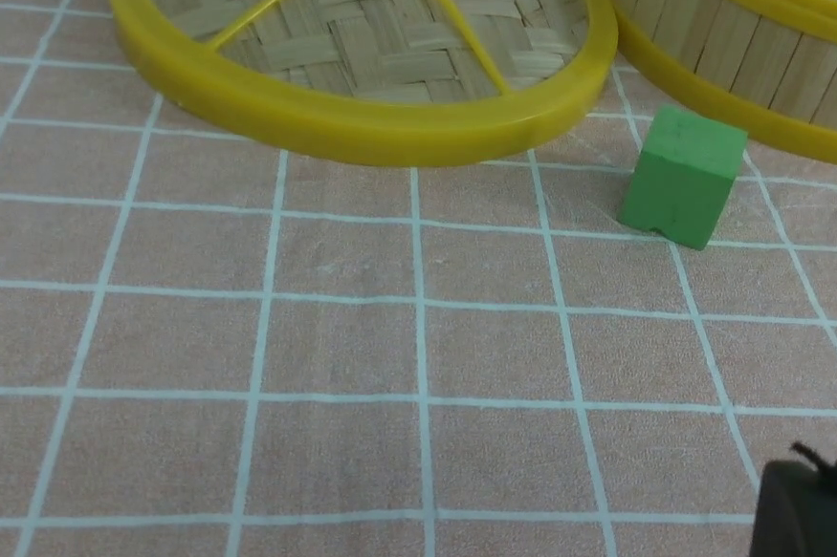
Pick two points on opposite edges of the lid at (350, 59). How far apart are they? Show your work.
Real span ≈ 20.6 cm
Endpoints: (128, 59), (613, 59)
Span in pixels = 613 − 128 = 485 px
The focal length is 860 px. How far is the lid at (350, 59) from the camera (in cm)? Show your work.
Distance = focal length × real span ÷ span in pixels = 860 × 20.6 ÷ 485 = 36.5 cm
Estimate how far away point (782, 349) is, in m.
0.296
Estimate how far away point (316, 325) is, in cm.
27.0
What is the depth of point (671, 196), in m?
0.314
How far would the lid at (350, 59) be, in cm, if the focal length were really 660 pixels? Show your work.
Distance = focal length × real span ÷ span in pixels = 660 × 20.6 ÷ 485 = 28.0 cm
